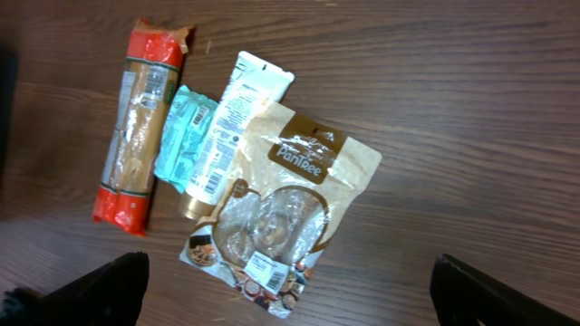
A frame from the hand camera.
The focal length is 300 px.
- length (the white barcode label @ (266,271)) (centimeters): 5
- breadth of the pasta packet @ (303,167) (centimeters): 14
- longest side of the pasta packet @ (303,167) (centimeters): 22
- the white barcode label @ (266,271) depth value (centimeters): 34
